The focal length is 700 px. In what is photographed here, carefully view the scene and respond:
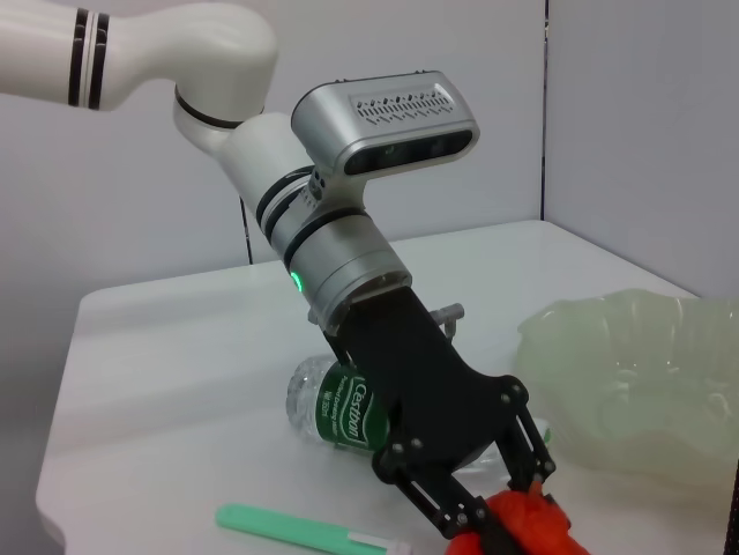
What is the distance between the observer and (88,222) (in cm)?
81.5

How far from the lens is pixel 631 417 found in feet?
1.659

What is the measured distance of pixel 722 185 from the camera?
645 mm

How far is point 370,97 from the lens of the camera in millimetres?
330

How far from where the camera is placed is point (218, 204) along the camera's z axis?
849 mm

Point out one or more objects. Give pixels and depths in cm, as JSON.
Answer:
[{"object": "orange", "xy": [545, 526], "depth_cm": 31.5}]

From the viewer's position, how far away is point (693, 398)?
1.722 feet

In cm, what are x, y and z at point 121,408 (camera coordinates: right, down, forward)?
(-20.8, 10.5, 57.4)

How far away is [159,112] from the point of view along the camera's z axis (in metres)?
0.794

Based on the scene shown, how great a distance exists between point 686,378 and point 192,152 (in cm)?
57.6

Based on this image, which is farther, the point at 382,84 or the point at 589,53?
the point at 589,53

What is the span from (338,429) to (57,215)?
506 millimetres

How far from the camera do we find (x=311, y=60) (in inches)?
32.23

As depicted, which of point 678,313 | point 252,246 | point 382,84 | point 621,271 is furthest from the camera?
point 252,246

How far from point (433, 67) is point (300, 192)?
51.8 cm

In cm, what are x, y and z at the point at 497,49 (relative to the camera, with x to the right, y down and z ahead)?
(14.8, -28.5, 87.2)

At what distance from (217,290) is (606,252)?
1.500 feet

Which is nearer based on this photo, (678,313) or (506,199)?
(678,313)
